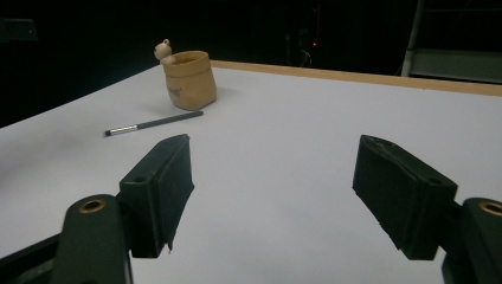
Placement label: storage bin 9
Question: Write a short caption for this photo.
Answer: A robot gripper's open jaws hover over a white table with a few small items on it.

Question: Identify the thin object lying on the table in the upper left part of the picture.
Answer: It is a slim brush with a dark handle.

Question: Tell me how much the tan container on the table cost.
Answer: Can't tell from the photo.

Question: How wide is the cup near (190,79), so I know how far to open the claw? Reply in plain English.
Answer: I'd say 7.5cm.

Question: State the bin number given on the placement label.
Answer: Bin 9

